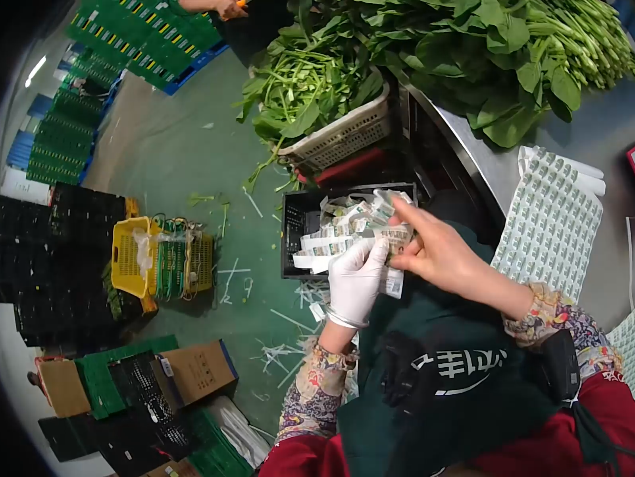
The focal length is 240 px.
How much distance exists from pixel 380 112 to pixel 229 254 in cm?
118.9

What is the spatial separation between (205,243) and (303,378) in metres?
1.374

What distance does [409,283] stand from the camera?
38.4 centimetres

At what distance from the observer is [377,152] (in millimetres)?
926

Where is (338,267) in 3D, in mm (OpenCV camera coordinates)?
(23, 33, 270)

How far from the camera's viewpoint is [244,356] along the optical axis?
1.407m

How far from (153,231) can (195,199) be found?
621 mm

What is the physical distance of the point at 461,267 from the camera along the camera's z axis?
0.713ft

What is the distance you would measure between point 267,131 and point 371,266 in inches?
23.87

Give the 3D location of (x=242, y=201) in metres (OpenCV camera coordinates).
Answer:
(-0.469, -0.231, 1.464)

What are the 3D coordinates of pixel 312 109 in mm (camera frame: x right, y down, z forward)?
(-25, -403, 685)

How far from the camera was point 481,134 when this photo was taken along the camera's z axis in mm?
312

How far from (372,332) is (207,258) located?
1.374 metres

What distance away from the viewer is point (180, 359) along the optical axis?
3.610ft

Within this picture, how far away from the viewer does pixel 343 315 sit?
26.9 centimetres

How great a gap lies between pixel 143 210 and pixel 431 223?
2616mm

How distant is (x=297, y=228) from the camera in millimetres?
1230

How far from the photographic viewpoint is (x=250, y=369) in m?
1.358
